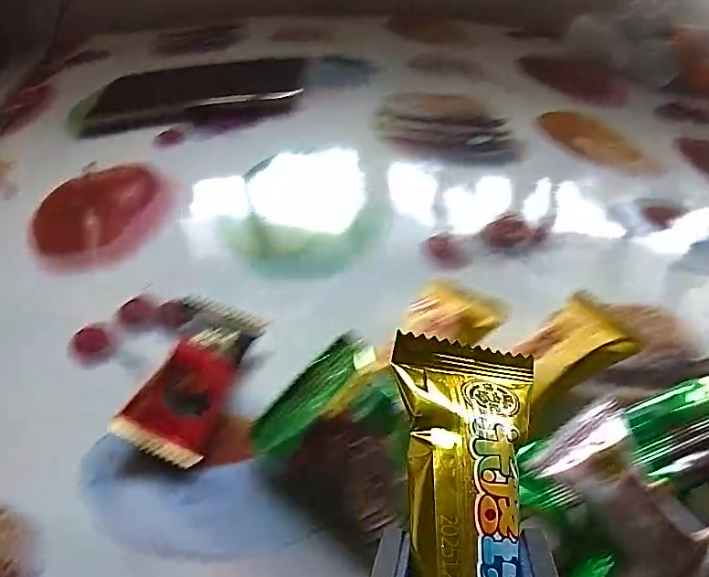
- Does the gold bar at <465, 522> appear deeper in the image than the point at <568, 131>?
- no
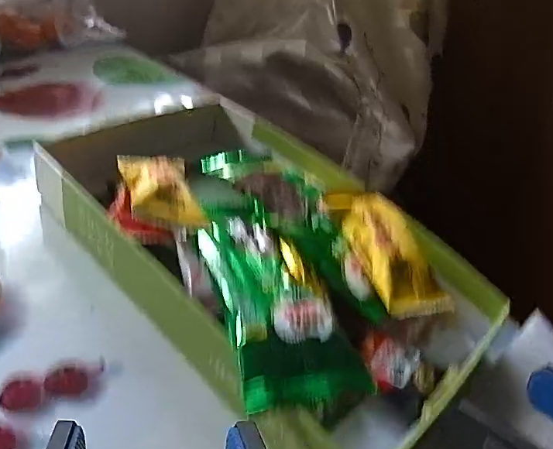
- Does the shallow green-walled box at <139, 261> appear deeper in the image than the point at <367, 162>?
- no
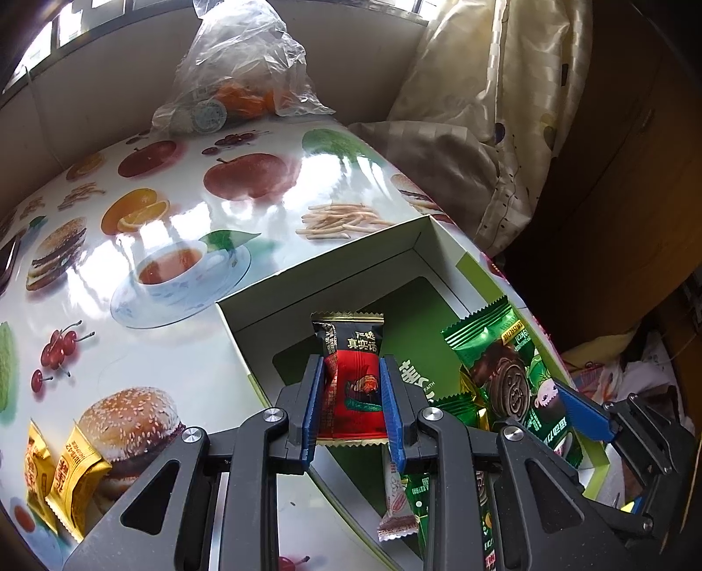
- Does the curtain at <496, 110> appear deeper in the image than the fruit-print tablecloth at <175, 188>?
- yes
